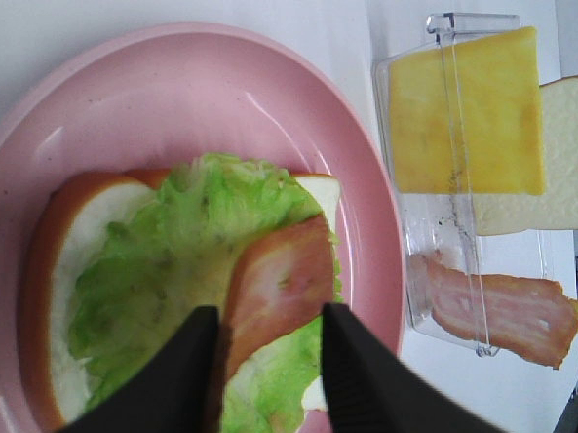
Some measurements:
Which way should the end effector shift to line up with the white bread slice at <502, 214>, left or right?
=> right
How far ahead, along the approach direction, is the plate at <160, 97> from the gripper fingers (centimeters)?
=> 7.7
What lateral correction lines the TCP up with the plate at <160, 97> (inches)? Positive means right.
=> -1.5
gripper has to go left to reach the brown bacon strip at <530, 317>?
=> No.
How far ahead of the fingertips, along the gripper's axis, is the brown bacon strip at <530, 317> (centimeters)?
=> 11.3
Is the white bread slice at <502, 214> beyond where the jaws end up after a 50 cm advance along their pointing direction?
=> No.
